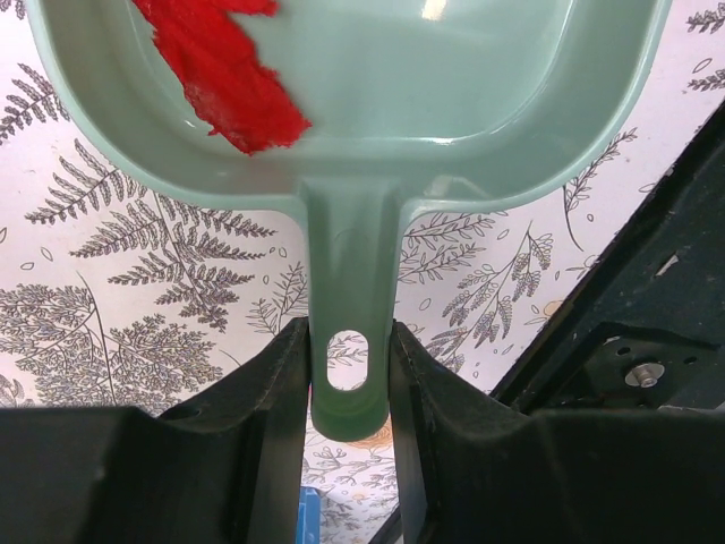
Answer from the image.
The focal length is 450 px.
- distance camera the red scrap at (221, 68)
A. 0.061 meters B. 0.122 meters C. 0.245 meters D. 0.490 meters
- B.
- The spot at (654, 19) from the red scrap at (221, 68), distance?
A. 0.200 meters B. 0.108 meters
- B.
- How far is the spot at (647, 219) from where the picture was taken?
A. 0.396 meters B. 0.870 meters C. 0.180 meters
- C.
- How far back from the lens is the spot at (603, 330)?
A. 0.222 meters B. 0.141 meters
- A.
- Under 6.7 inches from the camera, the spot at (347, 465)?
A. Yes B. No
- B.
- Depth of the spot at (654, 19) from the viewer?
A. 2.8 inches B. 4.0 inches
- B.
